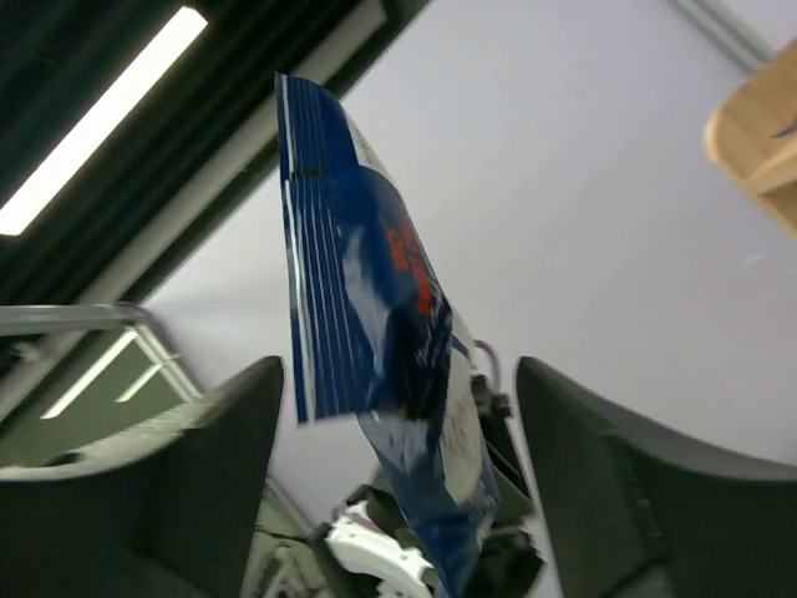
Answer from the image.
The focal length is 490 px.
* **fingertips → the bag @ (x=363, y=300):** 48 mm
